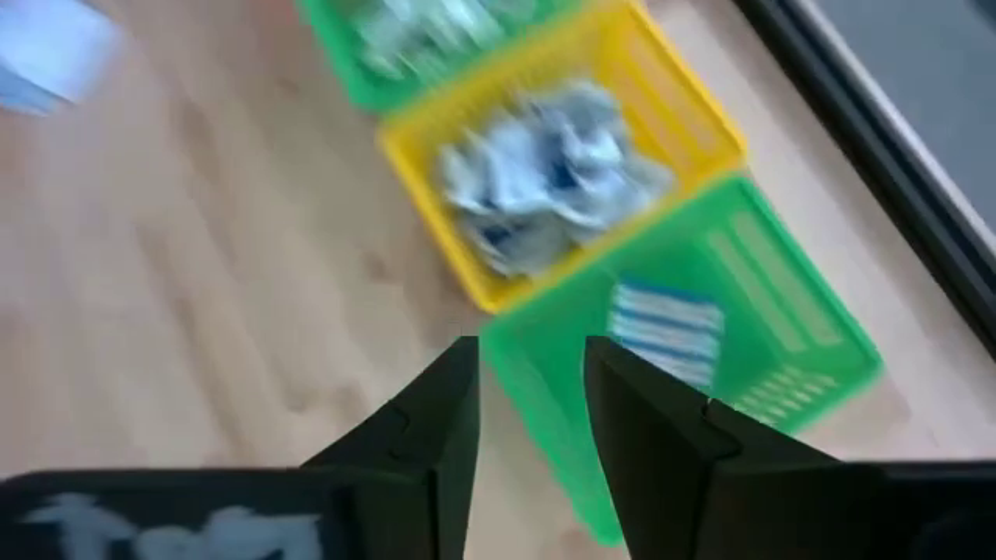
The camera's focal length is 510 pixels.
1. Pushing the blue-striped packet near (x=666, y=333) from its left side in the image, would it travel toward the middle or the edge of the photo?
the edge
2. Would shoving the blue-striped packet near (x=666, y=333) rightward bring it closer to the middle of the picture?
no
